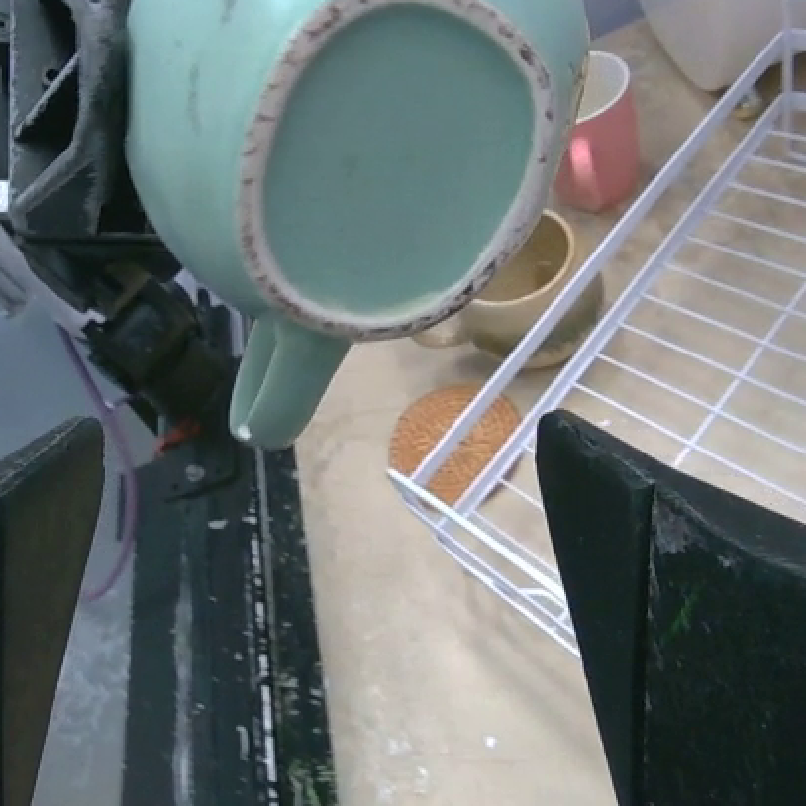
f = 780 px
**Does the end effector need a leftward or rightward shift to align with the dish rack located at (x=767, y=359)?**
For the dish rack located at (x=767, y=359), it's right.

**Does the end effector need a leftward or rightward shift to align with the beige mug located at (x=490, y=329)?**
For the beige mug located at (x=490, y=329), it's right.

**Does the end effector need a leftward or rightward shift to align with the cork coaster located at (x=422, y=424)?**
For the cork coaster located at (x=422, y=424), it's right.

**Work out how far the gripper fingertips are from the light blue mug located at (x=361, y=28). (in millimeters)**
The fingertips are 78 millimeters from the light blue mug located at (x=361, y=28).

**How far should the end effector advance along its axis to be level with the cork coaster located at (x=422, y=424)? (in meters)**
Approximately 0.23 meters.

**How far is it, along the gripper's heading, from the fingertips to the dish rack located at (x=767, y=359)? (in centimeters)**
22 centimeters ahead.

